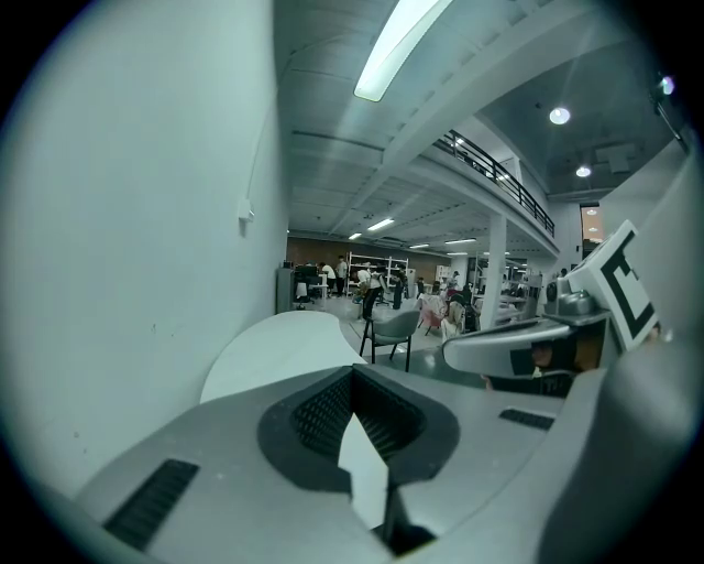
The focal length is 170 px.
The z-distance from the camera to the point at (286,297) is one hundred eighty centimetres.
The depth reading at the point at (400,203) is three hundred forty-five centimetres.
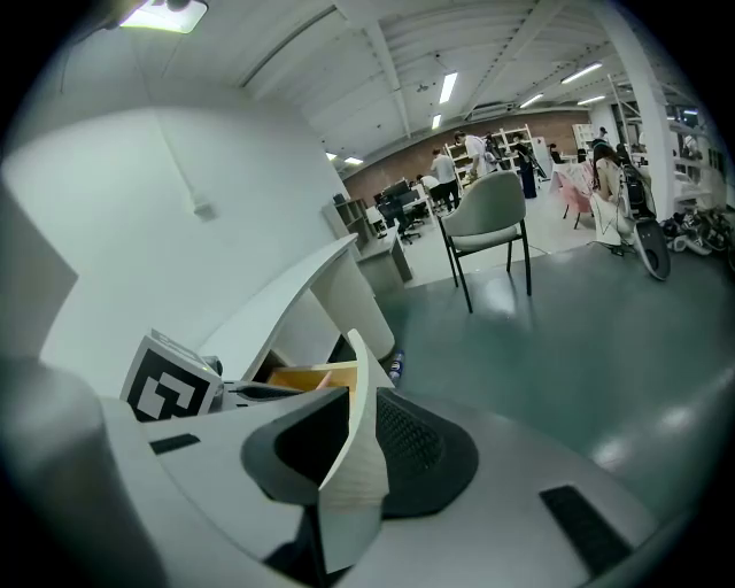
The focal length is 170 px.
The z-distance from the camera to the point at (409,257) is two hundred ninety-one centimetres.
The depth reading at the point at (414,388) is eighty-six centimetres.
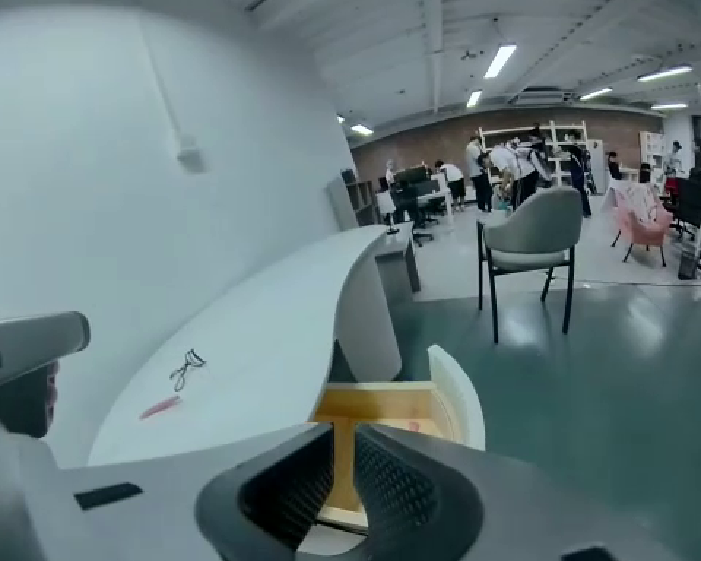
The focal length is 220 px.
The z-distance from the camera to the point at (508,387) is eighty-three centimetres.
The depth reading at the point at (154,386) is thirty-three centimetres.
